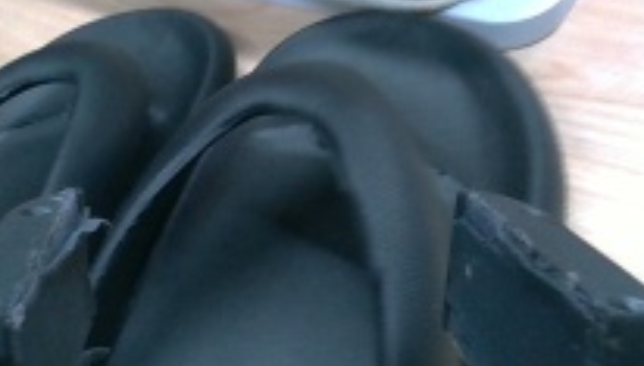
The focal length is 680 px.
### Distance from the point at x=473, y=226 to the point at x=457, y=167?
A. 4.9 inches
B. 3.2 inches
A

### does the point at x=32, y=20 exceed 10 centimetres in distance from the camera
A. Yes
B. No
A

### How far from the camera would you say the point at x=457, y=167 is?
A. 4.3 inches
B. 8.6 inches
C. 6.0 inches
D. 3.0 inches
B

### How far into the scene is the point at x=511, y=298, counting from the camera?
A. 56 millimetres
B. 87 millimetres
B

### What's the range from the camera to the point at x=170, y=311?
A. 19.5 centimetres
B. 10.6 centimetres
A

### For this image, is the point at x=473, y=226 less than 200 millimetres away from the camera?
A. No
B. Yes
B

